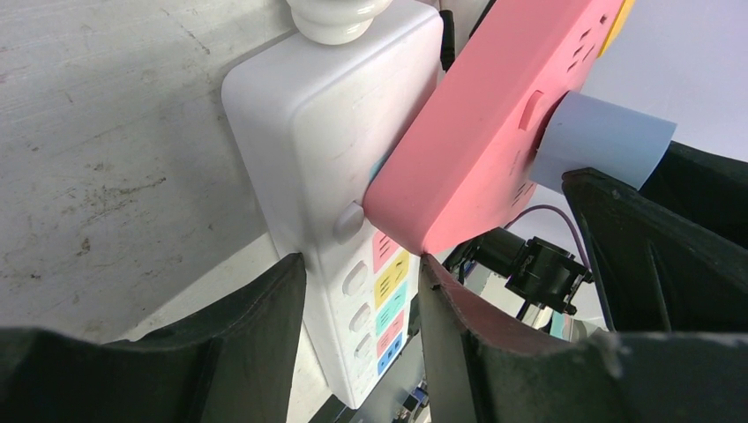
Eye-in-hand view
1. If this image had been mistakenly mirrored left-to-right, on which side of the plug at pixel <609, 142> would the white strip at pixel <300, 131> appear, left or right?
right
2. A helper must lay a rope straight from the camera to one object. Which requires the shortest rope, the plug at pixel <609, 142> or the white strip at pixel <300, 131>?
the white strip
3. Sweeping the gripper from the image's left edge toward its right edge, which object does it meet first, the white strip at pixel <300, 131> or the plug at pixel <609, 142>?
the white strip
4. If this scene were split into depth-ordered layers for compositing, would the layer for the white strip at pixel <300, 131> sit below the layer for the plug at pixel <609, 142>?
no
